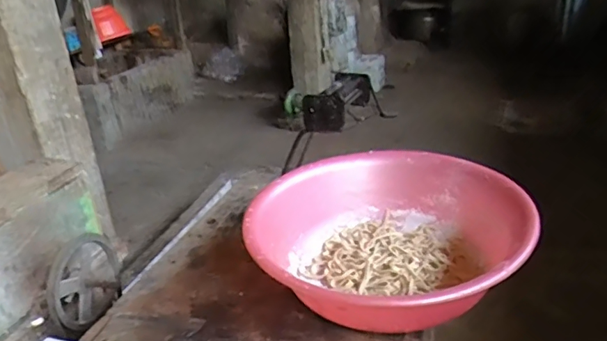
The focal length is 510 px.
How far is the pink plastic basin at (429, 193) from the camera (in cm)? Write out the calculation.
Opposite edges: (242, 237), (539, 237)
True size ≈ 45.2 cm
Size in pixels = 539 − 242 = 297 px
Distance from the camera = focal length × true size ÷ size in pixels = 510 × 45.2 ÷ 297 = 77.6 cm
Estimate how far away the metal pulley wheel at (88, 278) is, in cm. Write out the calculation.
Opposite edges: (82, 234), (82, 334)
True size ≈ 21.1 cm
Size in pixels = 334 − 234 = 100 px
Distance from the camera = focal length × true size ÷ size in pixels = 510 × 21.1 ÷ 100 = 107.6 cm
